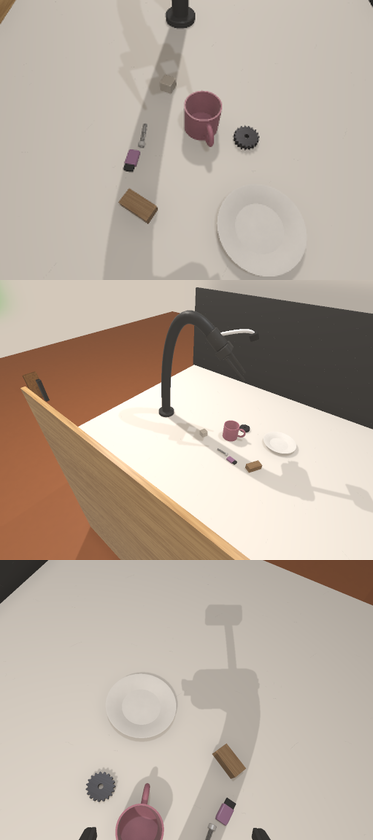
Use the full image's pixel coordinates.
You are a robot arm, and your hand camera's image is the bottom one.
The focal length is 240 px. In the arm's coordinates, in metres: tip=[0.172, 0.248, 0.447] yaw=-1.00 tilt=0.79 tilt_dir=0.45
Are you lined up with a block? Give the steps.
Block: pixel (229, 761)
Spot straight below the gripper: (144, 816)
Gap right in the picture ≈ 0.170 m
Gap up in the picture ≈ 0.105 m
Picture right, in the arm's axes = (cos(yaw), sin(yaw)) = (cos(-1.00), sin(-1.00)) = (0.540, -0.841)
Picture up, in the arm's axes = (-sin(yaw), cos(yaw)) = (0.841, 0.540)
Move = gap right × picture right + gap up × picture up = 0.170 × (0.540, -0.841) + 0.105 × (0.841, 0.540) = (0.180, -0.086) m
New position = tip + move = (0.172, 0.248) + (0.180, -0.086) = (0.352, 0.162) m
Length of the move = √(0.180² + (-0.086)²) = 0.199 m
Lined up (within 0.02 m)? 0.199 ≥ 0.02, so no
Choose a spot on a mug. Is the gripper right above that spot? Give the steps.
Mug: pixel (140, 827)
Spot straight below the gripper: (144, 816)
Gap right in the picture ≈ -0.009 m
Gap up in the picture ≈ -0.017 m
Picture right, in the arm's axes = (cos(yaw), sin(yaw)) = (cos(-1.00), sin(-1.00)) = (0.540, -0.841)
Picture up, in the arm's axes = (-sin(yaw), cos(yaw)) = (0.841, 0.540)
Move = gap right × picture right + gap up × picture up = -0.009 × (0.540, -0.841) + (-0.017) × (0.841, 0.540) = (-0.019, -0.002) m
New position = tip + move = (0.172, 0.248) + (-0.019, -0.002) = (0.153, 0.246) m
Length of the move = √((-0.019)² + (-0.002)²) = 0.019 m
Lined up (within 0.02 m)? 0.019 < 0.02, so yes
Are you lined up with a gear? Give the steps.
Gear: pixel (95, 784)
Spot straight below the gripper: (144, 816)
Gap right in the picture ≈ -0.096 m
Gap up in the picture ≈ 0.056 m
Picture right, in the arm's axes = (cos(yaw), sin(yaw)) = (cos(-1.00), sin(-1.00)) = (0.540, -0.841)
Picture up, in the arm's axes = (-sin(yaw), cos(yaw)) = (0.841, 0.540)
Move = gap right × picture right + gap up × picture up = -0.096 × (0.540, -0.841) + 0.056 × (0.841, 0.540) = (-0.005, 0.111) m
New position = tip + move = (0.172, 0.248) + (-0.005, 0.111) = (0.167, 0.359) m
Length of the move = √((-0.005)² + 0.111²) = 0.111 m
Lined up (within 0.02 m)? 0.111 ≥ 0.02, so no
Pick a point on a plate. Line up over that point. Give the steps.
Plate: pixel (140, 705)
Spot straight below the gripper: (144, 816)
Gap right in the picture ≈ -0.018 m
Gap up in the picture ≈ 0.230 m
Picture right, in the arm's axes = (cos(yaw), sin(yaw)) = (cos(-1.00), sin(-1.00)) = (0.540, -0.841)
Picture up, in the arm's axes = (-sin(yaw), cos(yaw)) = (0.841, 0.540)
Move = gap right × picture right + gap up × picture up = -0.018 × (0.540, -0.841) + 0.230 × (0.841, 0.540) = (0.184, 0.139) m
New position = tip + move = (0.172, 0.248) + (0.184, 0.139) = (0.356, 0.387) m
Length of the move = √(0.184² + 0.139²) = 0.231 m
Lined up already (within 0.02 m)? 0.231 ≥ 0.02, so no
